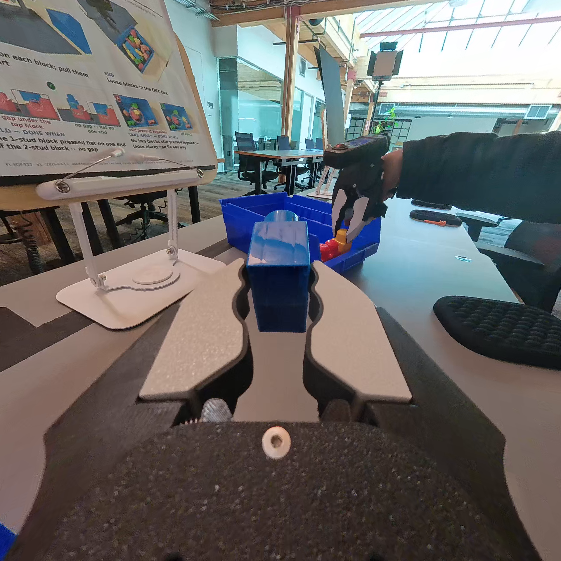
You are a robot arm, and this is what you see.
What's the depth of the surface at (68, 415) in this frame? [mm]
185 mm
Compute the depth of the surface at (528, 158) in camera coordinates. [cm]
34.2 cm
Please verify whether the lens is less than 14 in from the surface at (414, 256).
no
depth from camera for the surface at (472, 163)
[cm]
37.2 cm
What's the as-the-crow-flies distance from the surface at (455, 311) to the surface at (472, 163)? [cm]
23.6 cm
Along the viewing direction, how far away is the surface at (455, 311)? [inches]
13.9 in
